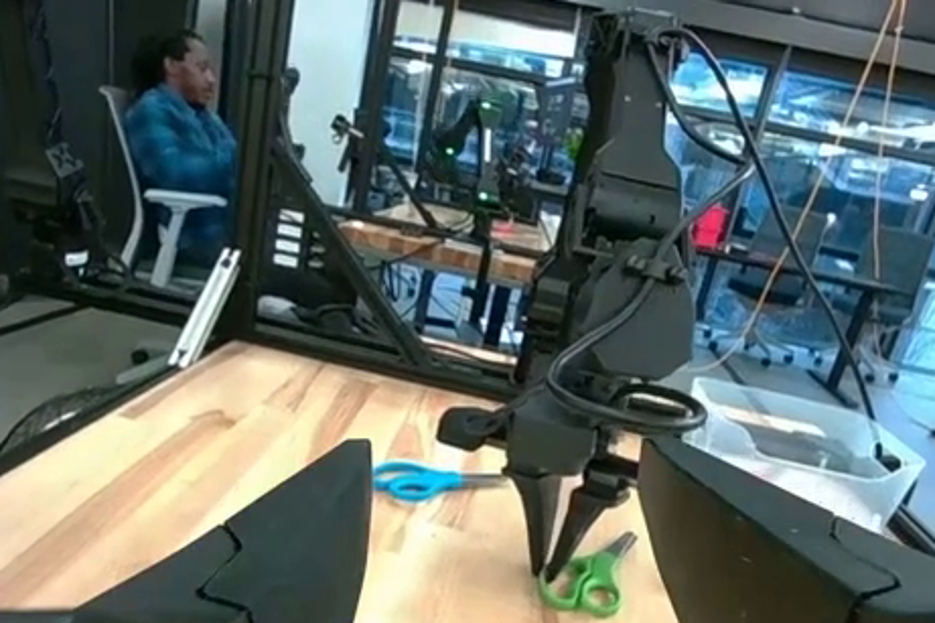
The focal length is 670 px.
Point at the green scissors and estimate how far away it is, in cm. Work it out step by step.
Pixel: (591, 595)
Opposite edges: (583, 556), (613, 614)
Size in the image = sqrt((613 - 583)^2 + (614 - 556)^2) = 65 px
True size: about 4.3 cm
Depth = focal length * true size / size in the image = 670 * 4.3 / 65 = 44.3 cm
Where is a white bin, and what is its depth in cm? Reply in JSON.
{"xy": [794, 439], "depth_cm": 74.5}
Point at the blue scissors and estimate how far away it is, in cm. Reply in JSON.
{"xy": [414, 483], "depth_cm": 53.8}
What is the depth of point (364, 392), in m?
0.712
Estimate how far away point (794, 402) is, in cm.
75.4
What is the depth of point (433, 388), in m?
0.756
